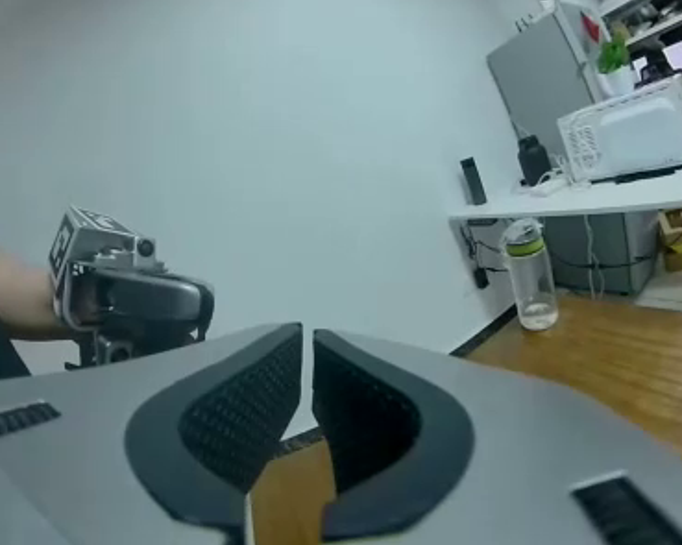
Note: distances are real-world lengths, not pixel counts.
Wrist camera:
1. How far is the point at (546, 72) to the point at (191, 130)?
Approximately 168.1 cm
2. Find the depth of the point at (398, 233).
Approximately 120.8 cm
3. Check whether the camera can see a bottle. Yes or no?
Yes
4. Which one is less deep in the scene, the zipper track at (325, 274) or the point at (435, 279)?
Zipper track not visible
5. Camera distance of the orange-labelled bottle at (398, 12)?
No orange-labelled bottle visible
